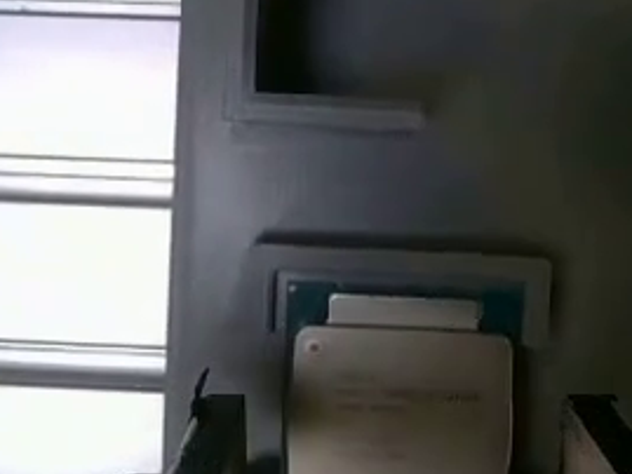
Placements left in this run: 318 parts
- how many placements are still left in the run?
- 318 parts left
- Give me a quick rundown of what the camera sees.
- A metal-topped CPU with a teal board edge sits at a grey corner-framed slot on a dark grey surface, with dark gripper tips on either side of it. Another grey corner frame is above it with a dark recess. The left side is very bright, with pale horizontal bars across it.
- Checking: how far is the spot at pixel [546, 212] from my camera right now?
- 7.4 inches
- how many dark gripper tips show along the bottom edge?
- There are two dark gripper tips.
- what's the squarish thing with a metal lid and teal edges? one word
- CPU
